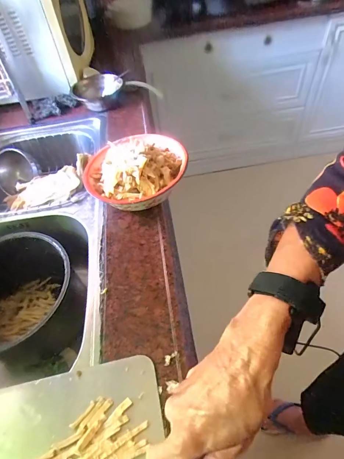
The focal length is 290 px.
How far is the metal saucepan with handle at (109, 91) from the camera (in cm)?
82.8
